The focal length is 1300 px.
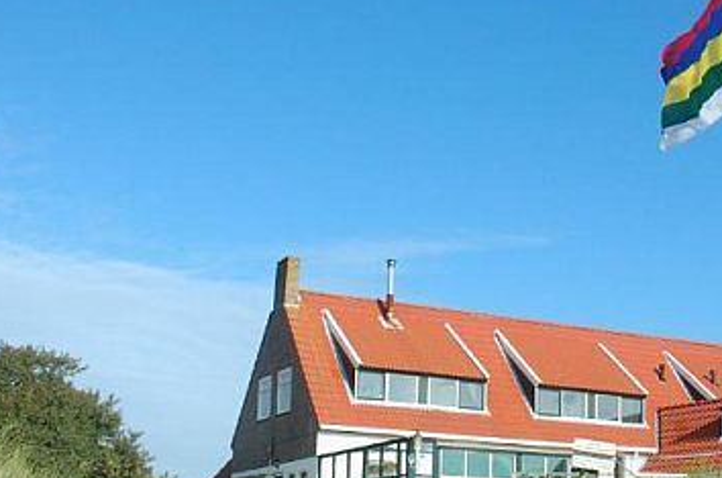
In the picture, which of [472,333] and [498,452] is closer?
[498,452]

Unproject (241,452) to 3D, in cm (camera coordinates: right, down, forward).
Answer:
(-405, 731, 4507)

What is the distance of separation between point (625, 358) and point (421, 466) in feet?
50.7

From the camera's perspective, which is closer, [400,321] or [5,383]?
[5,383]

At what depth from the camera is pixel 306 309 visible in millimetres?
42105

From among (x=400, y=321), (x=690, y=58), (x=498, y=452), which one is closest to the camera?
(x=690, y=58)

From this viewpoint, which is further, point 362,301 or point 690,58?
point 362,301

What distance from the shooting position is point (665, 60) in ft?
53.8

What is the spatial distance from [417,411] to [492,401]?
298 centimetres

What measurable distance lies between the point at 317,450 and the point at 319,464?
0.76m

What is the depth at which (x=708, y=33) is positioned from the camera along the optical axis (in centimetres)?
1550

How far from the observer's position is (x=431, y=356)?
1624 inches

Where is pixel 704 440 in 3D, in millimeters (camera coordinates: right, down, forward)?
(10019, 5875, 37171)

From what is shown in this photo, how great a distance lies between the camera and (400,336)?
138 feet

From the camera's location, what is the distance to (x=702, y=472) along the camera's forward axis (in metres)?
14.1

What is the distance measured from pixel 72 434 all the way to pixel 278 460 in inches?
925

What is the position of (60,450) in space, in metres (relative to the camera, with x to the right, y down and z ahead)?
(-3.94, 2.78, 17.55)

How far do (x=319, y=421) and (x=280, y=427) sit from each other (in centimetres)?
388

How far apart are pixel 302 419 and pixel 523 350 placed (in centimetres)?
901

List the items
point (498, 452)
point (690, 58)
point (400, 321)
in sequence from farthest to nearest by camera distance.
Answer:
point (400, 321) > point (498, 452) > point (690, 58)

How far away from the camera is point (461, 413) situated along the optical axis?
133 ft

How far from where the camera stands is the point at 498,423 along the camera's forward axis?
4052 centimetres

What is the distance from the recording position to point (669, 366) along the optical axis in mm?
47477
